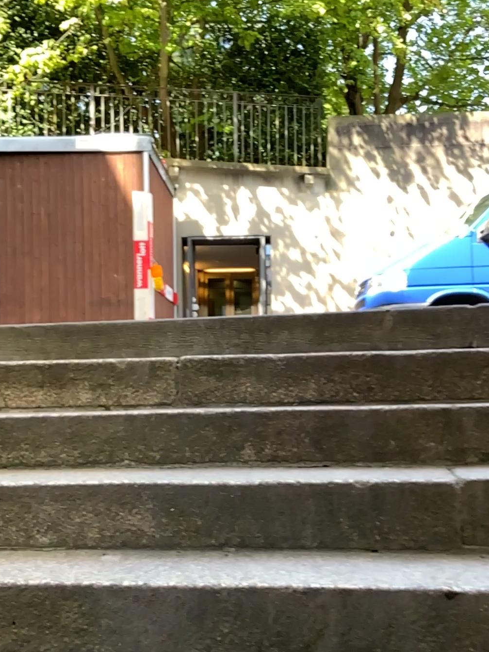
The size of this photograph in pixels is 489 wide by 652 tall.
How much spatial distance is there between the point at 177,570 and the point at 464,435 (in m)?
0.88

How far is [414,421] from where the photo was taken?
2.14 metres

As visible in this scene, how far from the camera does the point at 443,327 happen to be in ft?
8.80

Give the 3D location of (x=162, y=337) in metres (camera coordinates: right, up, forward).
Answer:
(-0.29, -0.04, 2.81)

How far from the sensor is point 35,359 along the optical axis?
2.71 meters

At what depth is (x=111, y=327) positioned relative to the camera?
289 cm

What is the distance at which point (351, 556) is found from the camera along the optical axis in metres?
1.74

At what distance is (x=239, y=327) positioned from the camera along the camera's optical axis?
285 centimetres

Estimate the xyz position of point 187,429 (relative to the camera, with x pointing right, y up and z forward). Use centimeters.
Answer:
(-17, -30, 228)

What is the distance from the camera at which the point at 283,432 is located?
2212 millimetres

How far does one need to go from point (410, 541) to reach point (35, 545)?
917 millimetres

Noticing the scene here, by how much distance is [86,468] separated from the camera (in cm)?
217

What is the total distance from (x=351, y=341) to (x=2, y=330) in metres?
1.29

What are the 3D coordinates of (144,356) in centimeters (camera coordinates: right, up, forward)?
(-34, -10, 269)

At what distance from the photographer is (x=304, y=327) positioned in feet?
9.34
